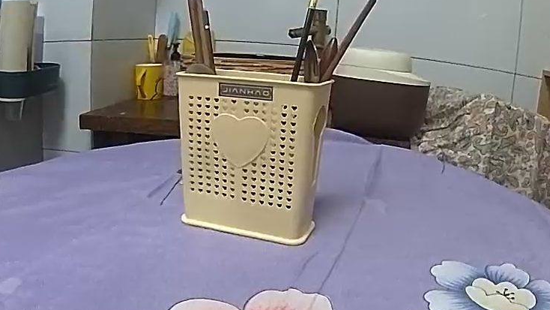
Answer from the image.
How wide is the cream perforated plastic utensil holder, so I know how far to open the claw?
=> 13.6 cm.
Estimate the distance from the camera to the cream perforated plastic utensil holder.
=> 42.0 cm.
